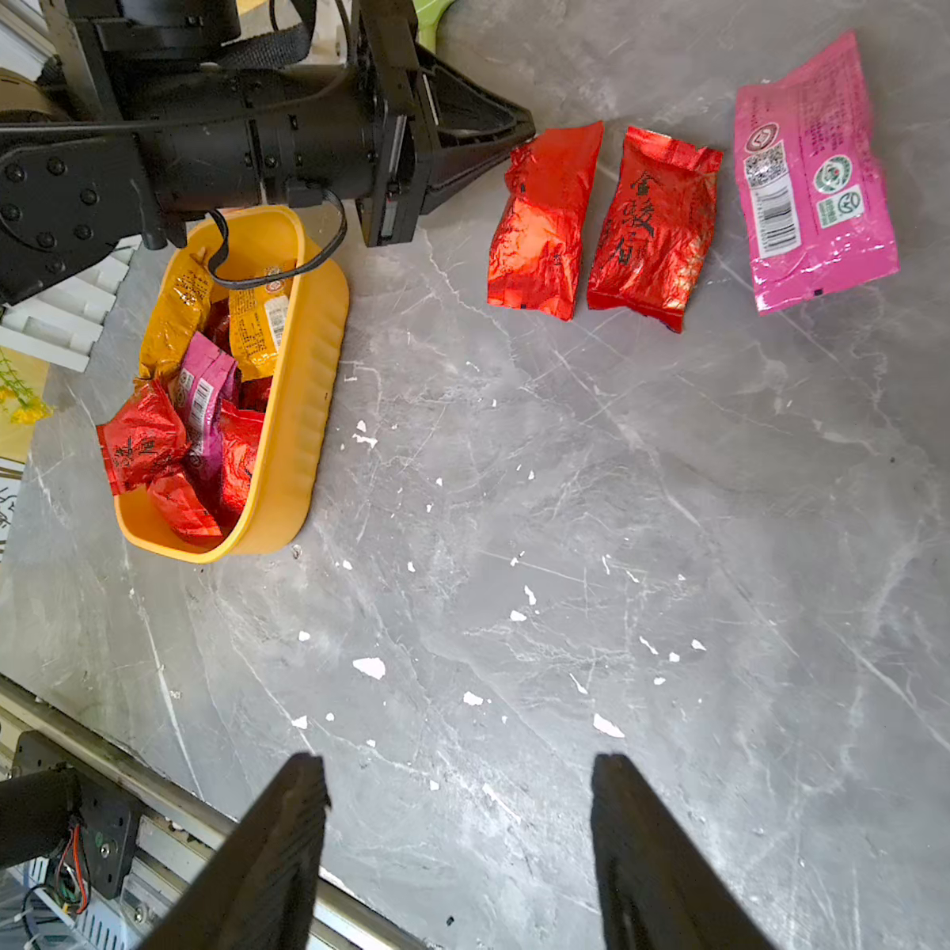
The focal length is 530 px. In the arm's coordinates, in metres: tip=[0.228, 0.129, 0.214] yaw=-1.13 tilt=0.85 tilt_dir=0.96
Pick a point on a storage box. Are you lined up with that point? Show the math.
Storage box: at (315, 393)
Where the gripper would land, going straight down: (650, 681)
Offset right in the picture ~ -0.212 m
Offset up in the picture ~ 0.175 m
Picture right, in the arm's axes = (cos(yaw), sin(yaw)) = (cos(-1.13), sin(-1.13)) = (0.427, -0.904)
Picture up, in the arm's axes = (-sin(yaw), cos(yaw)) = (0.904, 0.427)
Move = offset right * picture right + offset up * picture up = -0.212 * (0.427, -0.904) + 0.175 * (0.904, 0.427) = (0.068, 0.266) m
New position = tip + move = (0.228, 0.129) + (0.068, 0.266) = (0.296, 0.395) m
Distance to move = sqrt(0.068**2 + 0.266**2) = 0.275 m
Lined up (within 0.02 m)? 0.275 >= 0.02, so no
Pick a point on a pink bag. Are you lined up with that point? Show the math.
Pink bag: at (811, 173)
Where the gripper would land, going straight down: (650, 681)
Offset right in the picture ~ 0.092 m
Offset up in the picture ~ 0.210 m
Picture right, in the arm's axes = (cos(yaw), sin(yaw)) = (cos(-1.13), sin(-1.13)) = (0.427, -0.904)
Picture up, in the arm's axes = (-sin(yaw), cos(yaw)) = (0.904, 0.427)
Move = offset right * picture right + offset up * picture up = 0.092 * (0.427, -0.904) + 0.210 * (0.904, 0.427) = (0.229, 0.007) m
New position = tip + move = (0.228, 0.129) + (0.229, 0.007) = (0.457, 0.136) m
Distance to move = sqrt(0.229**2 + 0.007**2) = 0.229 m
Lined up (within 0.02 m)? 0.229 >= 0.02, so no
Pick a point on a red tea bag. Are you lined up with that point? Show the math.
Red tea bag: at (545, 222)
Where the gripper would land, going straight down: (650, 681)
Offset right in the picture ~ -0.032 m
Offset up in the picture ~ 0.234 m
Picture right, in the arm's axes = (cos(yaw), sin(yaw)) = (cos(-1.13), sin(-1.13)) = (0.427, -0.904)
Picture up, in the arm's axes = (-sin(yaw), cos(yaw)) = (0.904, 0.427)
Move = offset right * picture right + offset up * picture up = -0.032 * (0.427, -0.904) + 0.234 * (0.904, 0.427) = (0.198, 0.129) m
New position = tip + move = (0.228, 0.129) + (0.198, 0.129) = (0.426, 0.258) m
Distance to move = sqrt(0.198**2 + 0.129**2) = 0.236 m
Lined up (within 0.02 m)? 0.236 >= 0.02, so no
